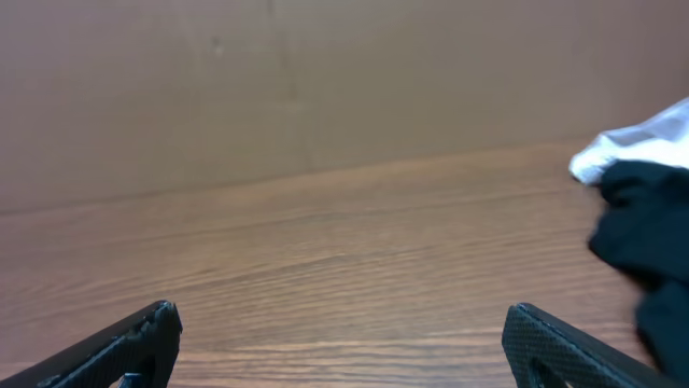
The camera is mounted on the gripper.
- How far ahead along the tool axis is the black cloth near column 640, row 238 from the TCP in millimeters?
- 199 millimetres
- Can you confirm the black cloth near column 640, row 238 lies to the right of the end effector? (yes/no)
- Yes
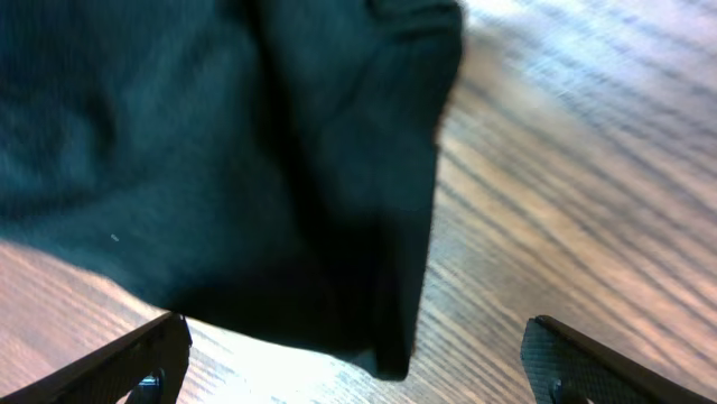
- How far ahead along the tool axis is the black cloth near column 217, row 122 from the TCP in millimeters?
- 74 millimetres
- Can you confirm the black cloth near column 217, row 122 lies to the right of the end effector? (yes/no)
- No
